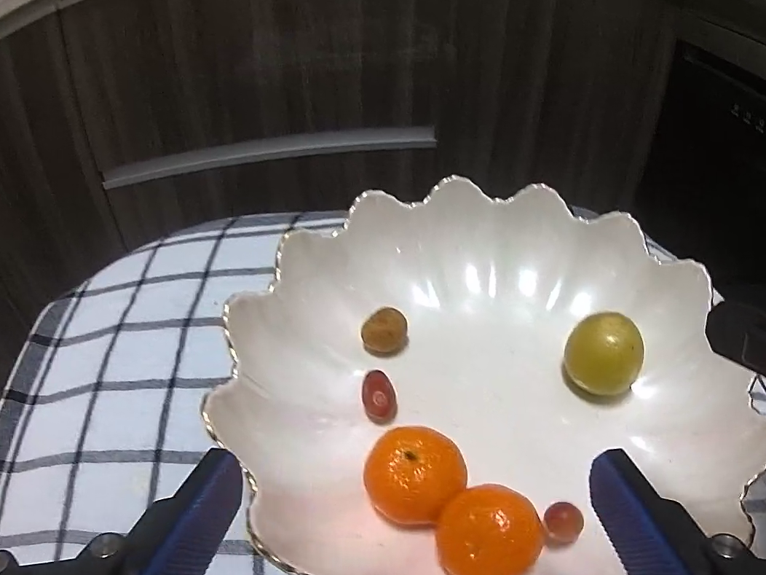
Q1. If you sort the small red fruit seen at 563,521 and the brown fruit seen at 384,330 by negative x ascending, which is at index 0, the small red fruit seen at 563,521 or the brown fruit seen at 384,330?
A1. the small red fruit

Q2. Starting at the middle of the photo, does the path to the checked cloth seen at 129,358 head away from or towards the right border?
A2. away from

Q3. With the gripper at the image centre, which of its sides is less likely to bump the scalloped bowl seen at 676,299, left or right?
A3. left

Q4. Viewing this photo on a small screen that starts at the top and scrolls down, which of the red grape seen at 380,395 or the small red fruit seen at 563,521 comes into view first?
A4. the red grape

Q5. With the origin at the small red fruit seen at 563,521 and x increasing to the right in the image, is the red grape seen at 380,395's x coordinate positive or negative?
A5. negative

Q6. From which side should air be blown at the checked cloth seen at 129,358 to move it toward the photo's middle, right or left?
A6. left

